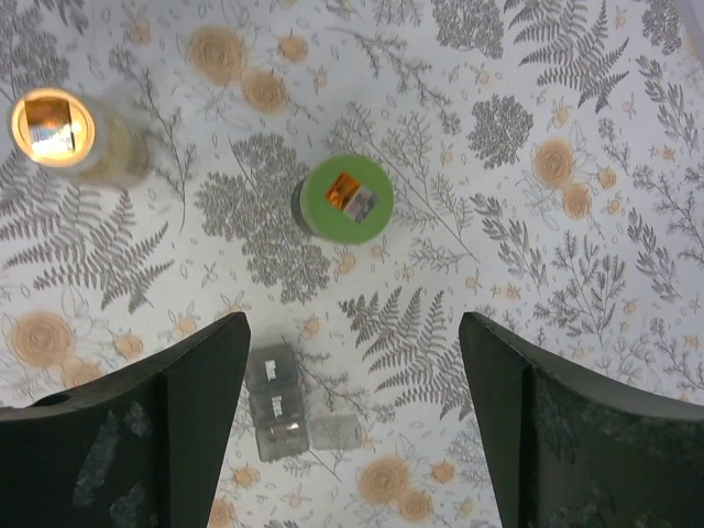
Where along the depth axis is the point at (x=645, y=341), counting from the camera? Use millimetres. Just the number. 420
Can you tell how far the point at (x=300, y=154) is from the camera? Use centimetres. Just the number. 32.8
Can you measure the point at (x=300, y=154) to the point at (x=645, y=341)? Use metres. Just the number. 0.375
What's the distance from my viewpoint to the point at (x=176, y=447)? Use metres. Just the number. 0.093
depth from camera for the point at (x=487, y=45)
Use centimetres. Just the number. 35.1
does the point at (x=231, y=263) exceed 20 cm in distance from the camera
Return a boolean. True
